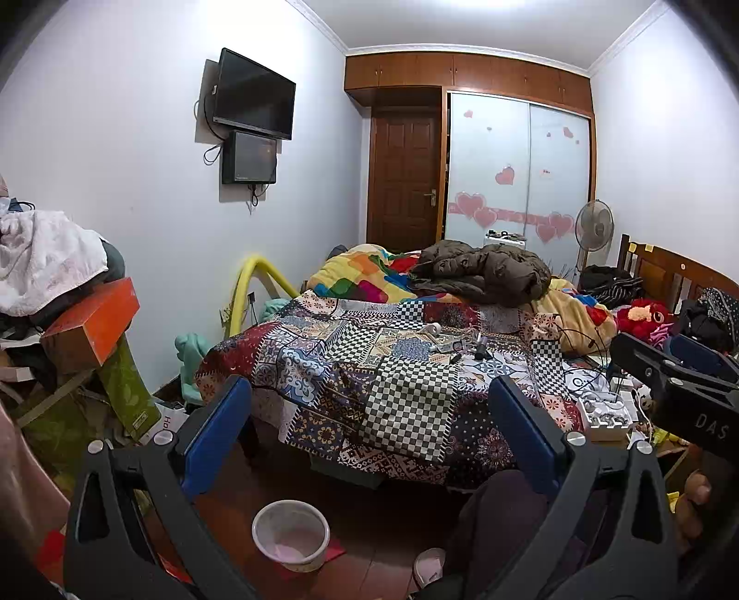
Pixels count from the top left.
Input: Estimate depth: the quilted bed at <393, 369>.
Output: Approximately 678 mm.
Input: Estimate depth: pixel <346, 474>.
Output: Approximately 806 mm.
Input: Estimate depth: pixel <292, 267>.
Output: Approximately 2080 mm.
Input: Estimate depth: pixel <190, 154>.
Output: Approximately 999 mm.
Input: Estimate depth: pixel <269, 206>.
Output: Approximately 1693 mm.
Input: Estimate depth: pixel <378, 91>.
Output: Approximately 2350 mm.
